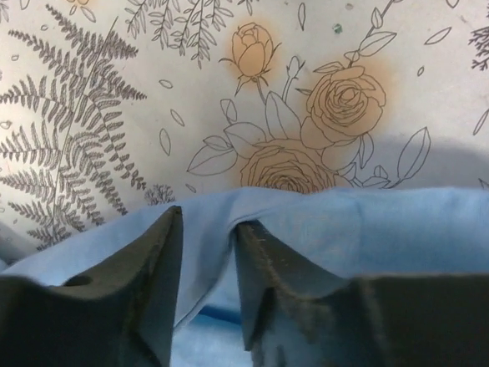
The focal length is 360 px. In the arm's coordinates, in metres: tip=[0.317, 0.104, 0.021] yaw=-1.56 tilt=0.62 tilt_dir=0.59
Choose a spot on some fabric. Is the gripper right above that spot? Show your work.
Fabric: at (78, 93)
Where the gripper would land: (210, 212)
Error right in the picture: about -0.073 m
Error up in the picture: about 0.044 m
Picture right, in the arm's axes = (cos(yaw), sin(yaw)) = (cos(-1.56), sin(-1.56)) = (0.011, -1.000)
Picture up, in the arm's axes = (-sin(yaw), cos(yaw)) = (1.000, 0.011)
Move = error right * picture right + error up * picture up = -0.073 * (0.011, -1.000) + 0.044 * (1.000, 0.011) = (0.043, 0.073) m
Target = tip + move = (0.317, 0.104) + (0.043, 0.073) = (0.360, 0.177) m
Distance to move = sqrt(0.043^2 + 0.073^2) = 0.085 m
Lined up (within 0.02 m)? 0.085 >= 0.02, so no
